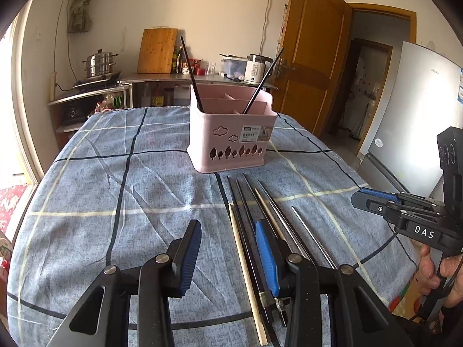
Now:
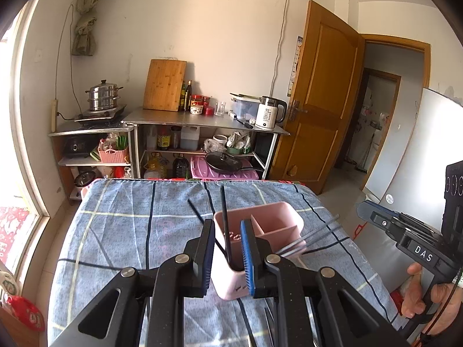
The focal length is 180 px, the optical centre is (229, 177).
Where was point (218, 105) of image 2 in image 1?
[208, 66]
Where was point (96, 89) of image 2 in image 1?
[93, 57]
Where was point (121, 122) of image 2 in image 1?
[117, 83]
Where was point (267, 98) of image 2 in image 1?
[254, 55]
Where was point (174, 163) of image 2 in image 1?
hidden
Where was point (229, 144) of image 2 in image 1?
hidden
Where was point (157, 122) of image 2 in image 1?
[151, 79]
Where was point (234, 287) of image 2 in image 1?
[208, 147]
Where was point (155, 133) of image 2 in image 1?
[149, 94]
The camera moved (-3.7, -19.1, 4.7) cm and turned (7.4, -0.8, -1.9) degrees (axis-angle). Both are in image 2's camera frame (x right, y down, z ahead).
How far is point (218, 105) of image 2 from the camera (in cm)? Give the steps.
Match in image 1: (208, 66)
Lens distortion: too large to triangulate
Estimated depth ~ 139.2 cm
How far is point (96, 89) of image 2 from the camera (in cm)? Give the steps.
Match in image 1: (93, 57)
Lens distortion: too large to triangulate
Estimated depth ~ 87.3 cm
